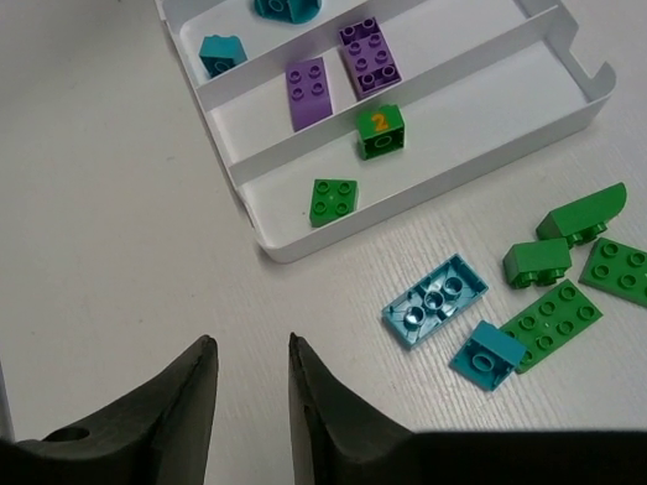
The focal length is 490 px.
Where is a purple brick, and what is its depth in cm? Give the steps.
Location: (309, 104)
Edges: (289, 97), (328, 90)
Apparent size = sqrt((328 - 289)^2 + (97 - 90)^2) = 40 px
Physical size: about 3.1 cm
Distance = focal length * physical size / apparent size = 490 * 3.1 / 40 = 38.0 cm
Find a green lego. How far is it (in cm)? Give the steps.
Location: (622, 271)
Edges: (623, 297), (640, 251)
Apparent size = sqrt((640 - 623)^2 + (297 - 251)^2) = 49 px
Physical size: about 3.2 cm
Distance = focal length * physical size / apparent size = 490 * 3.2 / 49 = 32.0 cm
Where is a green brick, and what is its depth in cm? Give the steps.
Location: (380, 126)
Edges: (360, 137), (404, 123)
Apparent size = sqrt((404 - 360)^2 + (137 - 123)^2) = 46 px
Physical size: about 3.2 cm
Distance = focal length * physical size / apparent size = 490 * 3.2 / 46 = 34.1 cm
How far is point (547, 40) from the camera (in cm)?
36.3
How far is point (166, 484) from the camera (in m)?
0.079
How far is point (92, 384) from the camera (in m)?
0.391
